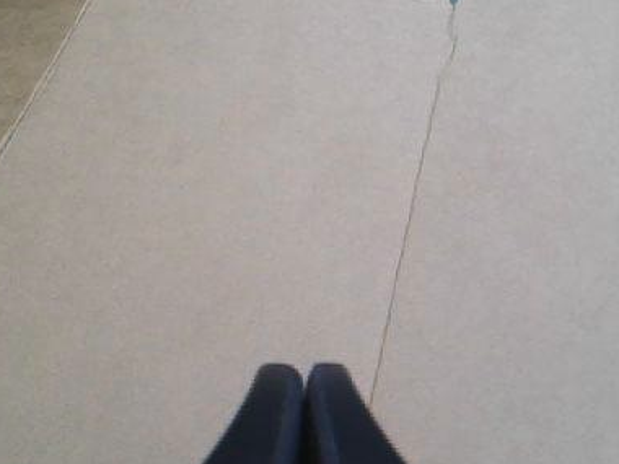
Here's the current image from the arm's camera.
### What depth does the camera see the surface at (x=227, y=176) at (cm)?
35.1 cm

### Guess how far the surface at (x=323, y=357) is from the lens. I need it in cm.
30.0 cm

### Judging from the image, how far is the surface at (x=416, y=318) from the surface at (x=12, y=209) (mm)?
181 mm

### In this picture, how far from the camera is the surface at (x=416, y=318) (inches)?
12.1 in

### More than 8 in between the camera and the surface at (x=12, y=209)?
yep

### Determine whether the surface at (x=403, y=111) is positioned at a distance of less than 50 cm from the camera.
yep

